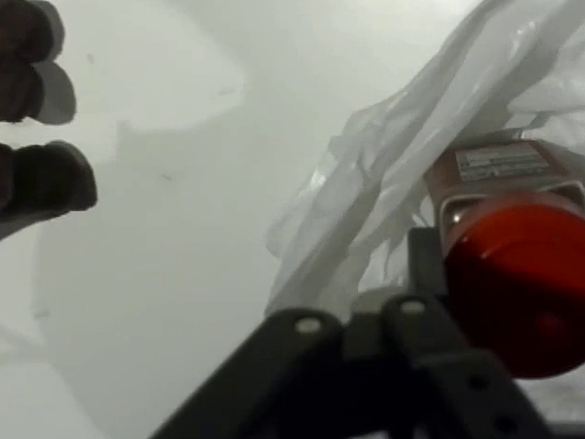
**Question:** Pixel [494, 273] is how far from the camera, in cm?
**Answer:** 15.4 centimetres

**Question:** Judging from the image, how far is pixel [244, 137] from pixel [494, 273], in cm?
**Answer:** 17.0 centimetres

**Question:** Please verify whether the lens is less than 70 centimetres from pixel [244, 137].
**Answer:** yes

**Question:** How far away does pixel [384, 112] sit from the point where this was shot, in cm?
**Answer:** 26.0 centimetres

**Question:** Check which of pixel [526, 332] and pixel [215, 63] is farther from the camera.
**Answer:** pixel [215, 63]

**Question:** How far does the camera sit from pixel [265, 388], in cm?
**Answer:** 10.5 centimetres

